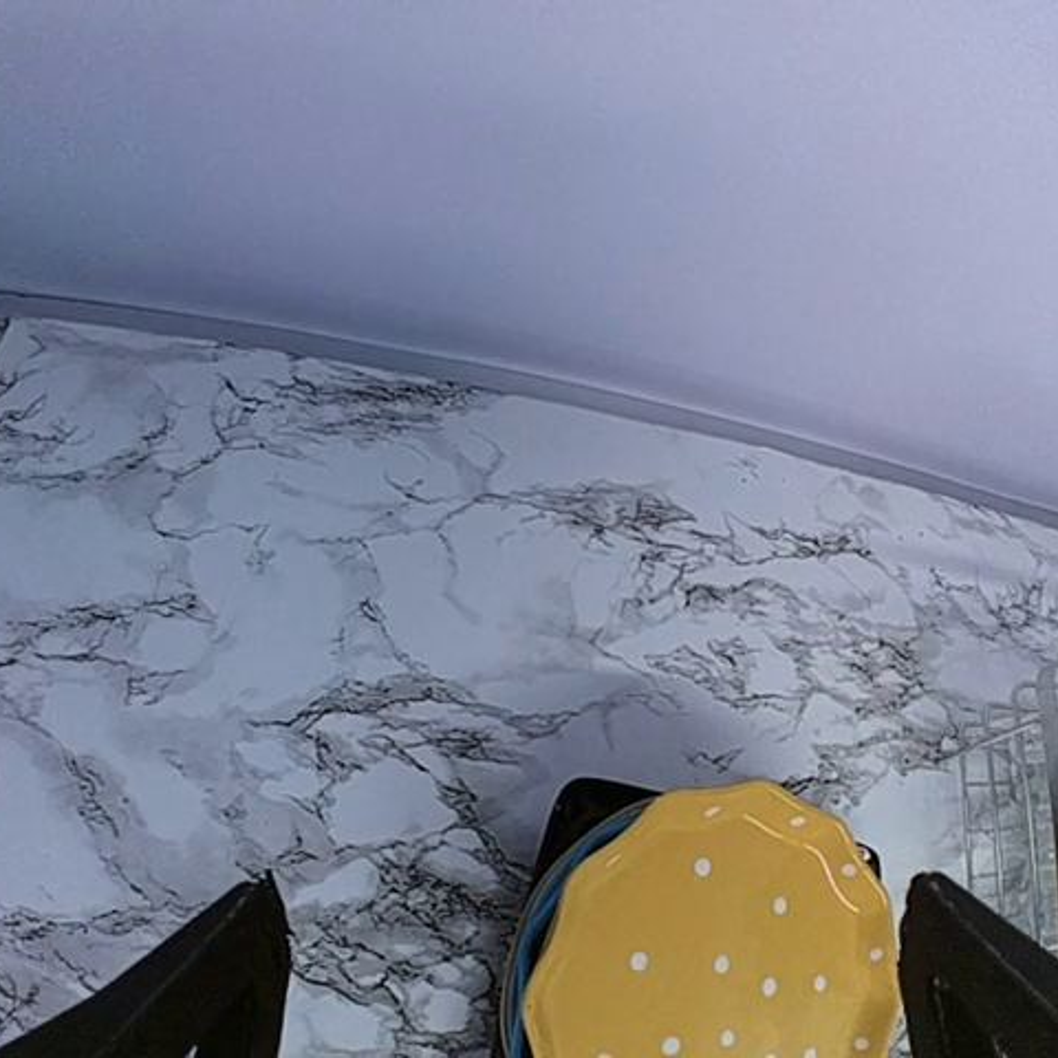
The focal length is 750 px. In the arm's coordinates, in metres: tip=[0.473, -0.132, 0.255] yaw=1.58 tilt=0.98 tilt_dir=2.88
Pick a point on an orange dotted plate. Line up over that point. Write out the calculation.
Orange dotted plate: at (730, 926)
Going straight down, the gripper lands at: (390, 920)
Gap right in the picture ≈ 0.137 m
Gap up in the picture ≈ -0.003 m
Picture right, in the arm's axes = (cos(yaw), sin(yaw)) = (cos(1.58), sin(1.58)) = (-0.009, 1.000)
Picture up, in the arm's axes = (-sin(yaw), cos(yaw)) = (-1.000, -0.009)
Move = gap right × picture right + gap up × picture up = 0.137 × (-0.009, 1.000) + (-0.003) × (-1.000, -0.009) = (0.002, 0.137) m
Target = tip + move = (0.473, -0.132) + (0.002, 0.137) = (0.475, 0.005) m
Distance to move = √(0.002² + 0.137²) = 0.137 m
Lined up before moving (within 0.02 m)? 0.137 ≥ 0.02, so no
